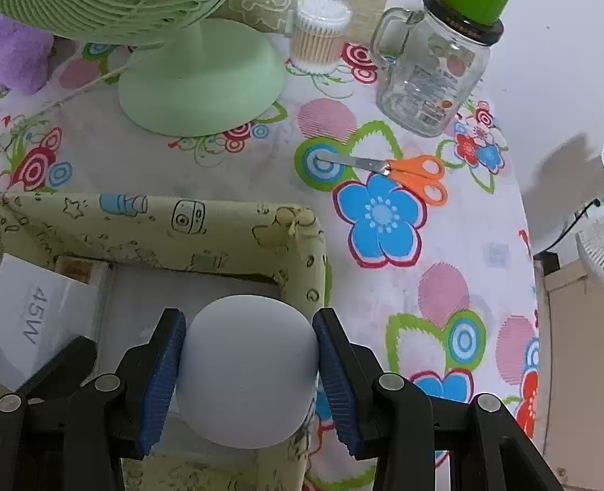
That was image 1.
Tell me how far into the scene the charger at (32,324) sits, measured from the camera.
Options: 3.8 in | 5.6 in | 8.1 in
3.8 in
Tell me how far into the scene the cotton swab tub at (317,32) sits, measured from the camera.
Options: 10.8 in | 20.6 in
10.8 in
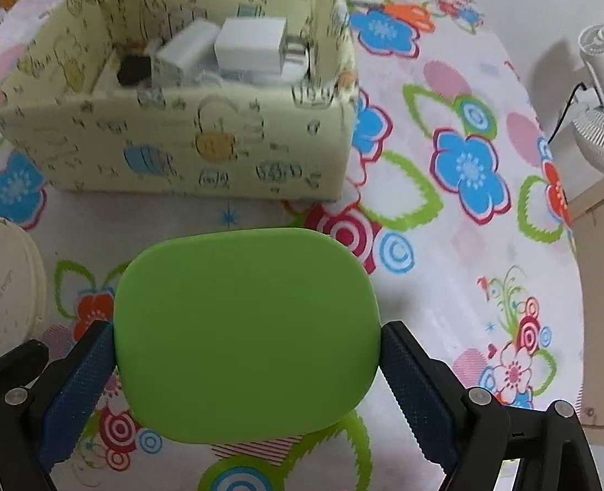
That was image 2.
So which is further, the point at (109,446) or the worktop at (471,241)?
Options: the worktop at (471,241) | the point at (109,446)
the worktop at (471,241)
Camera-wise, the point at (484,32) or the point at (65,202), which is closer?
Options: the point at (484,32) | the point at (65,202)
the point at (65,202)
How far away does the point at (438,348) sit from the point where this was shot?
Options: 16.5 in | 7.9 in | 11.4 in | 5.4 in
7.9 in
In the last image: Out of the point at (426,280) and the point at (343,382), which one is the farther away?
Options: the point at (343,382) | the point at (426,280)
the point at (426,280)
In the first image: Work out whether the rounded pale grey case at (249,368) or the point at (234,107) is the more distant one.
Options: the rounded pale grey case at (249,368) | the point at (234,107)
the point at (234,107)
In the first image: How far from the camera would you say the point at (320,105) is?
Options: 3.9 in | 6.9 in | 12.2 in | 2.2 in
12.2 in
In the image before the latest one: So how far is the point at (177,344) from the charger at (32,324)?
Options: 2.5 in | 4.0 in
2.5 in
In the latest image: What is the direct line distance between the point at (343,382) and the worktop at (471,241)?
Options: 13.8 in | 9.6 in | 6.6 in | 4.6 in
6.6 in
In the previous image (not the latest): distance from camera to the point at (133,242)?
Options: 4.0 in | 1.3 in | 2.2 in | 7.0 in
7.0 in
